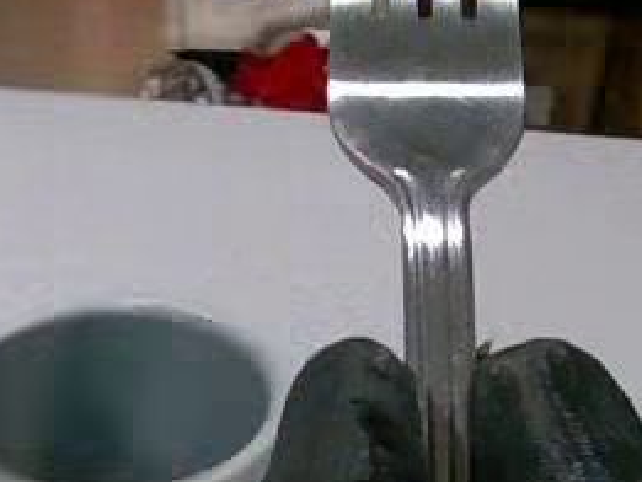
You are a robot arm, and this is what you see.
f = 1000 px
Taking depth into account, the silver fork at (431, 28) and point (23, 338) are 16 cm apart.
As far as I can tell, the silver fork at (431, 28) is 12 cm from the camera.
Measured in 3D, the distance from point (355, 451) to point (384, 92) is 6 cm.
The camera sees point (23, 338) at a depth of 24 cm.
Point (512, 47) and point (296, 441) are 6 cm apart.
The depth of point (384, 92) exceeds that of point (360, 468) by 5 cm.
The camera is separated from point (419, 424) by 9 cm.
Looking through the camera, point (512, 47) is about 12 cm away.
